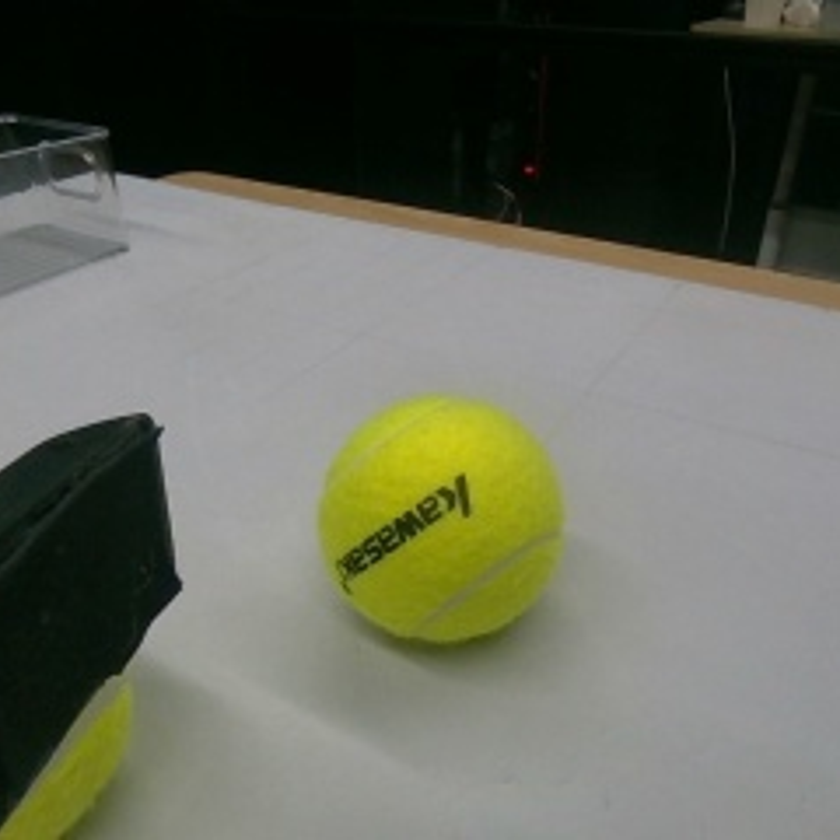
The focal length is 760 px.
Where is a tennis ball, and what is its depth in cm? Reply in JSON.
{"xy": [439, 502], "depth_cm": 17.7}
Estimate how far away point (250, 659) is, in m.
0.207
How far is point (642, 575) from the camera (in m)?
0.238
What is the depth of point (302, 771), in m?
0.180
